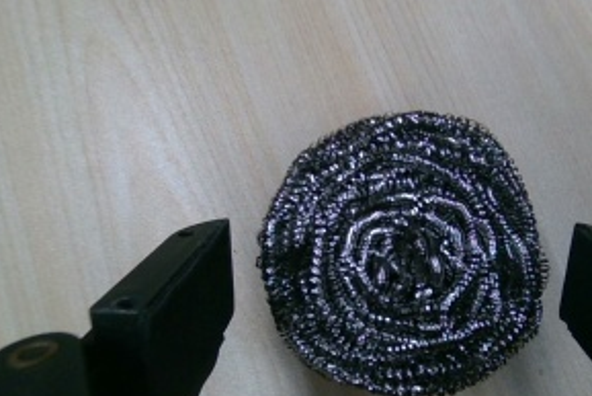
sensor-to-steel-wool scrubber ball at (404, 265) distance = 8.1 centimetres
estimated width of the steel-wool scrubber ball at (404, 265) = 5.3 centimetres
